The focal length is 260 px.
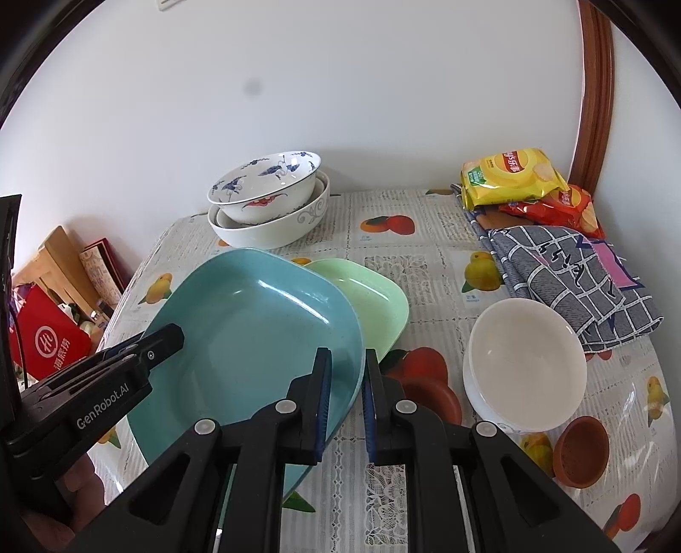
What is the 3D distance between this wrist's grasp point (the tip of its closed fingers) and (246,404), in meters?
0.065

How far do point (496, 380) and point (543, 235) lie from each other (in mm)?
218

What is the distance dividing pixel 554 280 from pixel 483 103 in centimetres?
36.9

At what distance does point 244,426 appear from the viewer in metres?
0.069

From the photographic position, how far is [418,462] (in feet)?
0.174

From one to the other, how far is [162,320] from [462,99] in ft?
1.770

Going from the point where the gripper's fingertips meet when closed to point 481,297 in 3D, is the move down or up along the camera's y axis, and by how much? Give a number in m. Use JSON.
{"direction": "up", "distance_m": 0.028}

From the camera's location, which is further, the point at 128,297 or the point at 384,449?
the point at 128,297

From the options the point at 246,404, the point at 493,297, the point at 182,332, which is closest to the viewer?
the point at 246,404

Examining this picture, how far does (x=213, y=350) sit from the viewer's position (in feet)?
0.497

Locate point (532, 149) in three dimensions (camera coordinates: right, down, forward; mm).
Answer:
(316, -239, 312)

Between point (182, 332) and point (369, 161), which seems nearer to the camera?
point (182, 332)

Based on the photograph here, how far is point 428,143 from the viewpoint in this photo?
0.420 meters

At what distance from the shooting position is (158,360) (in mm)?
128

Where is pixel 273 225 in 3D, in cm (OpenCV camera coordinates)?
(-9.2, -8.2, 31.5)

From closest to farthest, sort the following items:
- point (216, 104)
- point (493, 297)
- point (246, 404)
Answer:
point (246, 404), point (493, 297), point (216, 104)

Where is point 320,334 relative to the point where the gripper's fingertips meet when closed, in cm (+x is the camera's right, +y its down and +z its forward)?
(-1.5, -1.2, 1.2)

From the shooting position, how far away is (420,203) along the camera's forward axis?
0.435 meters

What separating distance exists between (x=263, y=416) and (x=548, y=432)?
262 millimetres

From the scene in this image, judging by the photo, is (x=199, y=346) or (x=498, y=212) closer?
(x=199, y=346)

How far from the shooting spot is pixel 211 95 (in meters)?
0.336

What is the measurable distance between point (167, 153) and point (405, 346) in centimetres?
58.1

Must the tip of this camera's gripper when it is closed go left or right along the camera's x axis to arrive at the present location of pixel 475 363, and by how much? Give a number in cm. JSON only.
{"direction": "right", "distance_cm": 9.6}

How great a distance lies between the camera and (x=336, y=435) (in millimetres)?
206

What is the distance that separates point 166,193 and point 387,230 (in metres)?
0.499

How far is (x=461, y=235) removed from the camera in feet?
1.205

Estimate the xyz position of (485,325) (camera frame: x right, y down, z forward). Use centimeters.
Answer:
(12.0, 3.0, 20.1)
